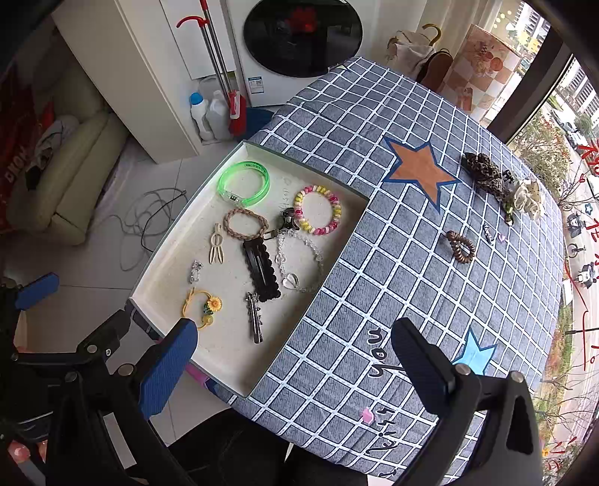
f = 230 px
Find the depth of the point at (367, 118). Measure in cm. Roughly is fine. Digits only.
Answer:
36
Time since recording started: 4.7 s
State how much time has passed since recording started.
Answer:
4.7 s
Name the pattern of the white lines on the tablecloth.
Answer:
A grid of checks
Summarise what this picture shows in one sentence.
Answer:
A robot's grippers reach over a table with a checked cloth, where a shallow white box holds bracelets and hair clips.
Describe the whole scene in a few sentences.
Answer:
A table covered with a patterned cloth stands beside a window, with a shallow box of bracelets and hair accessories on it and a few more pieces lying on the cloth. Two dark gripper arms reach in from the bottom of the view. Behind the table are a white front-loading machine, cleaning tools and bottles, with a pale sofa off to the left.
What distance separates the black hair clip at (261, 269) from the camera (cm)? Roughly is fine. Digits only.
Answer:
29
